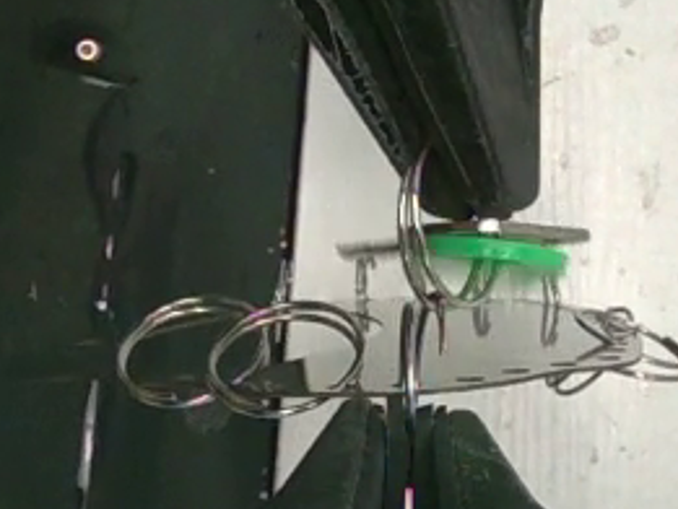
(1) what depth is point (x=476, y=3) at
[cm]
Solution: It's roughly 13.8 centimeters from the lens.
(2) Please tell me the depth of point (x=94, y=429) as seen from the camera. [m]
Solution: That's 0.387 meters.
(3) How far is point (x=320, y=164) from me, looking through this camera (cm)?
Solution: Somewhere near 40.4 centimeters.
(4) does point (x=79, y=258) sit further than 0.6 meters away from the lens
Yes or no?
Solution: no
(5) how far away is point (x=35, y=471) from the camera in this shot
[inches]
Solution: About 15.1 inches.
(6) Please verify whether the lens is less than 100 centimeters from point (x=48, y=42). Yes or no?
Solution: yes
